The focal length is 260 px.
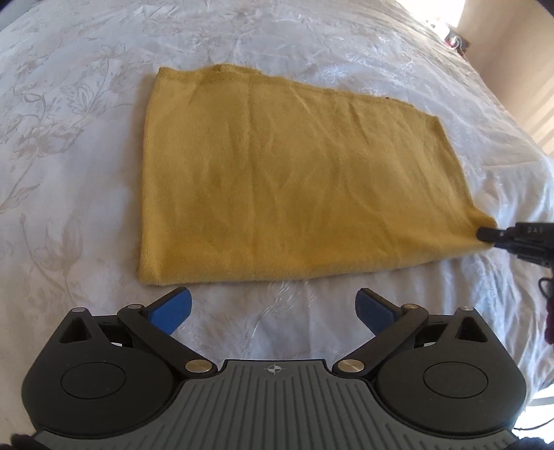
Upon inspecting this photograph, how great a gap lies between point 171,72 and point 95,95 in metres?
0.09

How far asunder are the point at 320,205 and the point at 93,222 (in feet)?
0.60

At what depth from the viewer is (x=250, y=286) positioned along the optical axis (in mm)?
173

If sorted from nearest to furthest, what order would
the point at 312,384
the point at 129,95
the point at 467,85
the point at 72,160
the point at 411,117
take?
the point at 312,384 → the point at 72,160 → the point at 129,95 → the point at 411,117 → the point at 467,85

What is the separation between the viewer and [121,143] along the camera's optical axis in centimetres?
19.0

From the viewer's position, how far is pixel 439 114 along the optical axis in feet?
1.21

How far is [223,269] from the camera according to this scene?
0.17 meters

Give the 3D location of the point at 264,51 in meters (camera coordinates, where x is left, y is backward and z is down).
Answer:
(0.015, -0.297, -0.256)

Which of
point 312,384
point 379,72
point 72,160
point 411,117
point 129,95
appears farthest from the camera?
point 379,72

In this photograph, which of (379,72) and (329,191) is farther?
(379,72)

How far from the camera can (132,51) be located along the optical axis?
0.24m

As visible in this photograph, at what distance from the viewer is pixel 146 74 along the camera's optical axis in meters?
0.23

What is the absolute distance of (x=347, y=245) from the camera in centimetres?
20.1

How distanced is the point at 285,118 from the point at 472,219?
26.6cm

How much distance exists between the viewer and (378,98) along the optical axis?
30.7 centimetres

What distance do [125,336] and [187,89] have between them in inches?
9.47

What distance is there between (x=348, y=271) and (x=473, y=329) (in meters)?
0.12

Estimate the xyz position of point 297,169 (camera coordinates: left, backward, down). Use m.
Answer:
(-0.020, -0.219, -0.055)

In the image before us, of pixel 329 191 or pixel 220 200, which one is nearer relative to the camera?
pixel 220 200

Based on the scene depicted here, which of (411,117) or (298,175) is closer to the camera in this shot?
(298,175)

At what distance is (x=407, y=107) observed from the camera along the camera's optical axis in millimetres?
321

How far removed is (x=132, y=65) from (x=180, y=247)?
245 mm

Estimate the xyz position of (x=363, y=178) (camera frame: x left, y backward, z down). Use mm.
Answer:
(-86, -235, -53)
